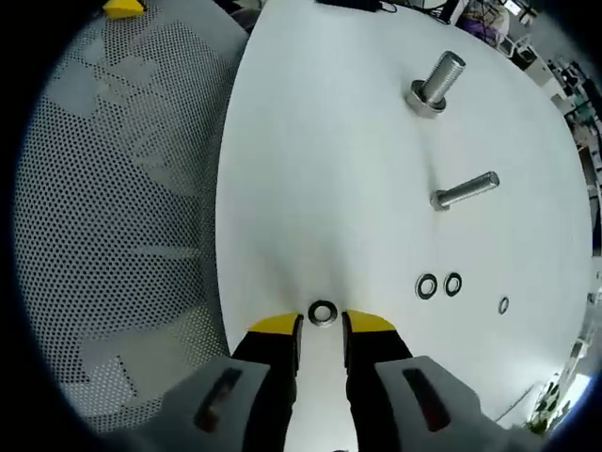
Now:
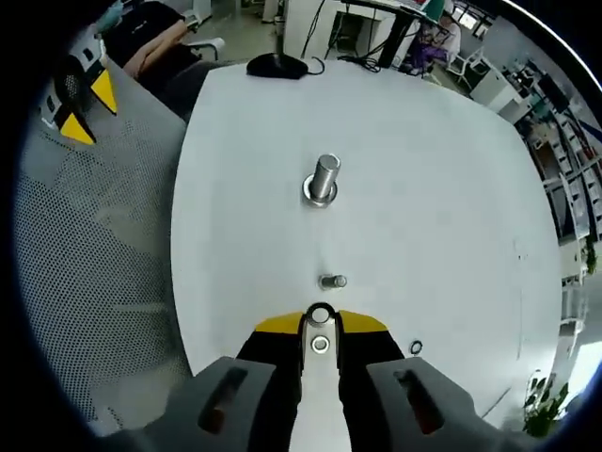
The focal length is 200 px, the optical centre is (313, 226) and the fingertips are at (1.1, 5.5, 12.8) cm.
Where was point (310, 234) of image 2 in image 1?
[420, 142]
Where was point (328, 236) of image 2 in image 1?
[439, 149]
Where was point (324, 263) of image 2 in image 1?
[437, 177]
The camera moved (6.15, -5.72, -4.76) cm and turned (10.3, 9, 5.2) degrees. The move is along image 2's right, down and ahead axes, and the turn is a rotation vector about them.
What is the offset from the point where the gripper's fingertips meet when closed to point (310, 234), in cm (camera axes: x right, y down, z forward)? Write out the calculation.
In image 1: (420, 142)
Lens distortion: too large to triangulate
Depth ≈ 20.5 cm
Right of the camera = (x − centre x) × depth / focal length = (310 − 313) × 20.5 / 200 = -0.3 cm
Down from the camera = (y − centre y) × depth / focal length = (234 − 226) × 20.5 / 200 = 0.8 cm
From the fingertips = (right, down, depth) − fingertips = (-0.3, 0.8, 20.5) − (1.1, 5.5, 12.8) = (-1.4, -4.7, 7.7) cm
Between the fingers? no
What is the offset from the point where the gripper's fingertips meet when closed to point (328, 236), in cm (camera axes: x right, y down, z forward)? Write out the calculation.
In image 1: (439, 149)
Lens distortion: too large to triangulate
Depth ≈ 20.7 cm
Right of the camera = (x − centre x) × depth / focal length = (328 − 313) × 20.7 / 200 = 1.6 cm
Down from the camera = (y − centre y) × depth / focal length = (236 − 226) × 20.7 / 200 = 1.0 cm
From the fingertips = (right, down, depth) − fingertips = (1.6, 1.0, 20.7) − (1.1, 5.5, 12.8) = (0.5, -4.5, 7.9) cm
Between the fingers? no
